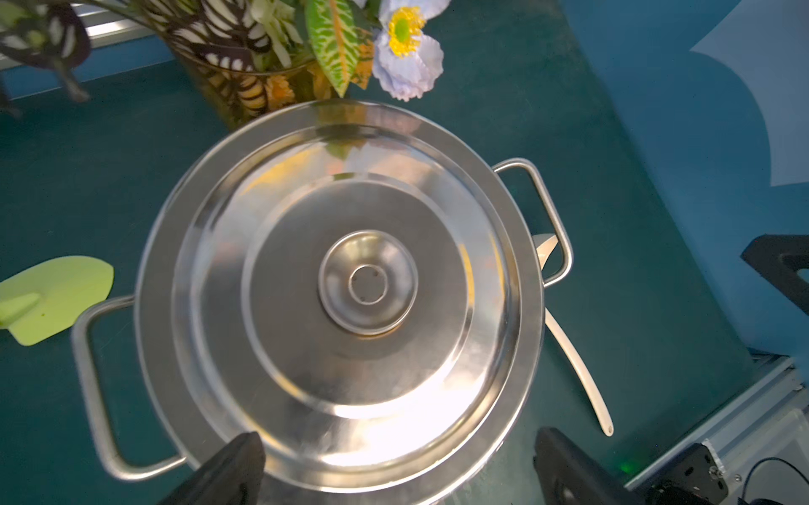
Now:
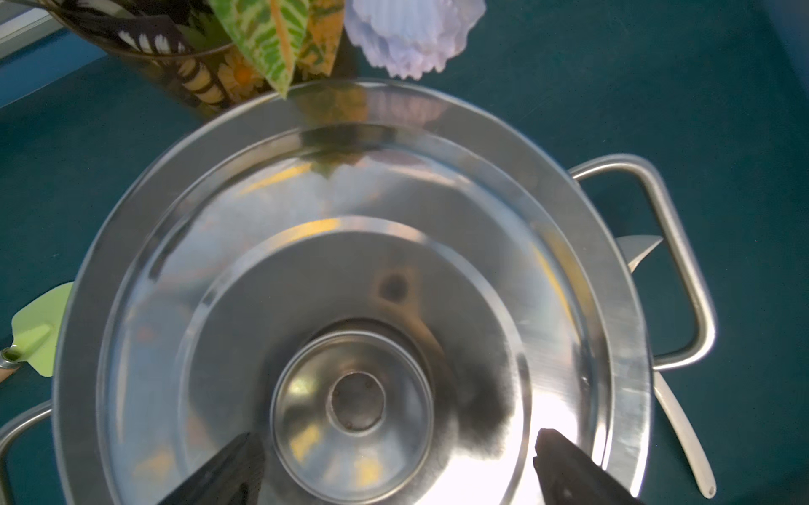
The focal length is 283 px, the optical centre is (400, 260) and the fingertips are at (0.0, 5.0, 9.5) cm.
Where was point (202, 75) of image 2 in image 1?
[256, 88]
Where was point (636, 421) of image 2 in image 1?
[536, 310]
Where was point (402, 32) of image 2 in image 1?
[401, 73]
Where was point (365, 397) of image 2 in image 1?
[373, 282]
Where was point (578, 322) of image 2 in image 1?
[498, 247]
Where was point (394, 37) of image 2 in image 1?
[397, 75]
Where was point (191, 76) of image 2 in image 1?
[248, 87]
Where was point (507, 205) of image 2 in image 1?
[458, 179]
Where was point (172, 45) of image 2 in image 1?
[244, 66]
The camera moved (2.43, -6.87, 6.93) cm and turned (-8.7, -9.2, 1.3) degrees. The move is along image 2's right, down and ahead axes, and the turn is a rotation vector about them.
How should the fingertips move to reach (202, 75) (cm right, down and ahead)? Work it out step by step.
Match in image 1: (256, 88)
Lens distortion: small
With the camera's turn undone = (256, 88) rotated by (8.7, 9.2, -1.3) degrees = (293, 41)
Disparity in x = 293 - 202 = 91 px
Pixels from centre = 293 - 400 = -107 px
Depth = (focal length * move right - pixels from centre * move ahead) / disparity = (283 * 2.43 - (-107) * 6.93) / 91 = (687.69 - (-741.51)) / 91 = 1429.2 / 91 = 15.7 cm
Right of the camera ≈ -11.0 cm
Down from the camera ≈ -9.7 cm
From the fingertips = (right, down, depth) - fingertips = (-11.0, -9.7, 15.7) - (0.0, 5.0, 9.5) = (-11.0, -14.7, 6.2) cm
Is that point where the fingertips would close? no
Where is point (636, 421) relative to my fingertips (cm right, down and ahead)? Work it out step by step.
Match in image 1: (536, 310)
Lens distortion: small
With the camera's turn undone = (536, 310) rotated by (8.7, 9.2, -1.3) degrees = (595, 265)
Disparity in y = 265 - 421 = -156 px
Pixels from centre = 265 - 260 = 5 px
Depth = (focal length * move down - pixels from centre * move ahead) / disparity = (283 * (-6.87) - 5 * 6.93) / (-156) = (-1944.21 - 34.65) / (-156) = -1978.86 / (-156) = 12.7 cm
Right of the camera ≈ 10.7 cm
Down from the camera ≈ 6.8 cm
From the fingertips = (right, down, depth) - fingertips = (10.7, 6.8, 12.7) - (0.0, 5.0, 9.5) = (10.7, 1.8, 3.2) cm
Is that point where the fingertips would close? no
